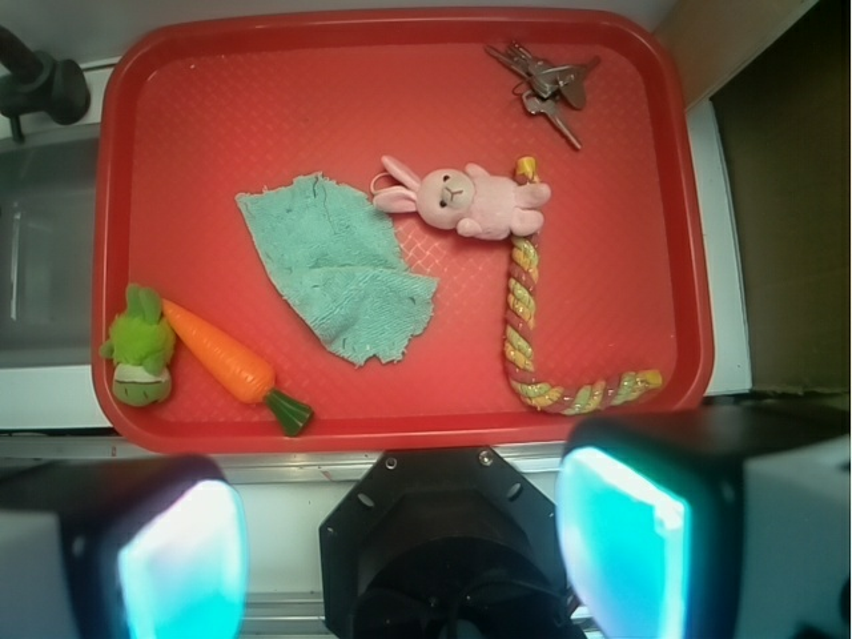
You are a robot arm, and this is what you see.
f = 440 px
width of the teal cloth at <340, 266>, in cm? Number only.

8.7

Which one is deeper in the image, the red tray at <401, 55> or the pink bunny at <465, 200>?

red tray

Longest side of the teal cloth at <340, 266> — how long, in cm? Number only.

14.1

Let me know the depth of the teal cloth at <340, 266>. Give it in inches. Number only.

11.4

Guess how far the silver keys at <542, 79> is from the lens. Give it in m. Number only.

0.305

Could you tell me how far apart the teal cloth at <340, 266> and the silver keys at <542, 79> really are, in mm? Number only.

198

